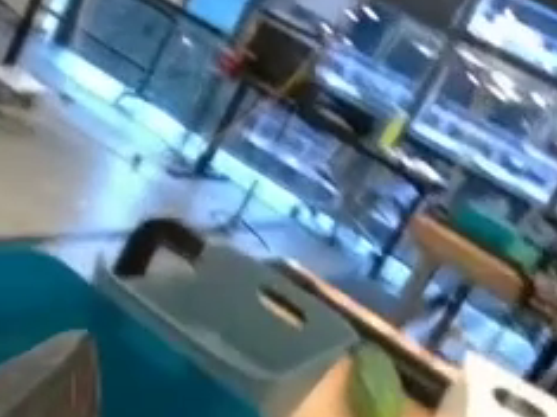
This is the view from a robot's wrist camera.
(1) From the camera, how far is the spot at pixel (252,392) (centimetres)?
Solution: 43.6cm
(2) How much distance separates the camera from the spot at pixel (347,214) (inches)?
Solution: 172.2in
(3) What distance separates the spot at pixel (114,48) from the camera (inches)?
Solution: 186.9in
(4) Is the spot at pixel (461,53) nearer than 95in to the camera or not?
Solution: no
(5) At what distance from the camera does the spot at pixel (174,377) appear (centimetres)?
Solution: 43.4cm
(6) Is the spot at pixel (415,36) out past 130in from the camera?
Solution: yes
